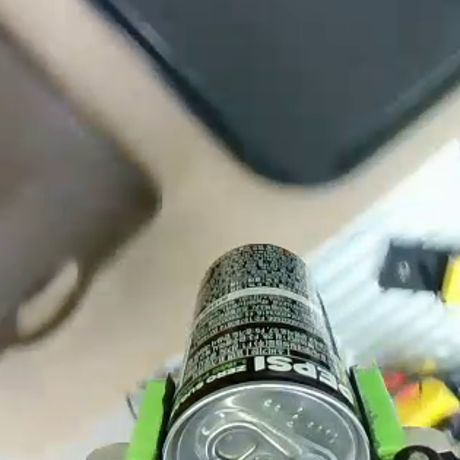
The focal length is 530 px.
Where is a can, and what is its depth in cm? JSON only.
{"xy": [266, 443], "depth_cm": 11.3}
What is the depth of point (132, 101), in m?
0.340
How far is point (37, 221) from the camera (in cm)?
37.0
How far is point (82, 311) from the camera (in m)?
0.412
